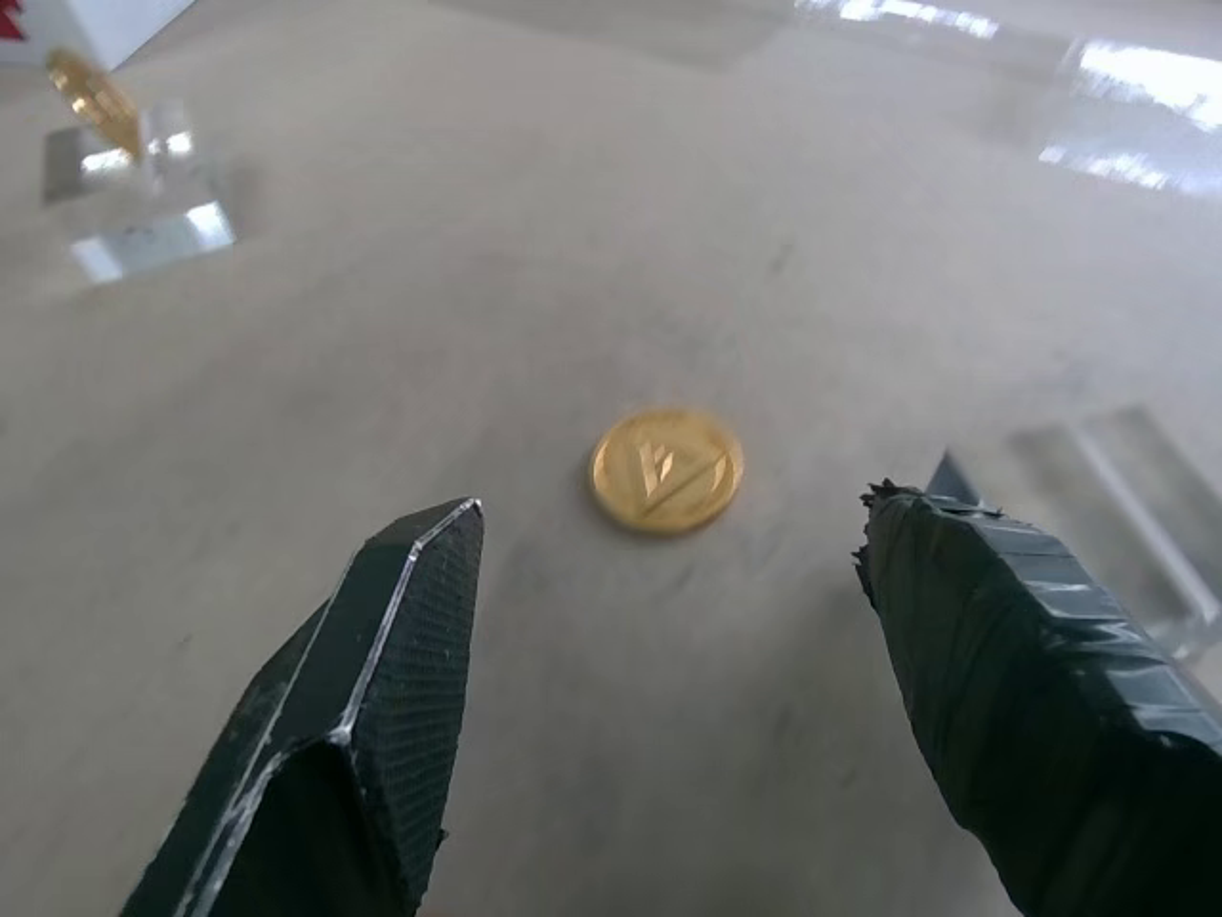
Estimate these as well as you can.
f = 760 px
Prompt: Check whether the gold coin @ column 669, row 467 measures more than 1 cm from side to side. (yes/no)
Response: Yes

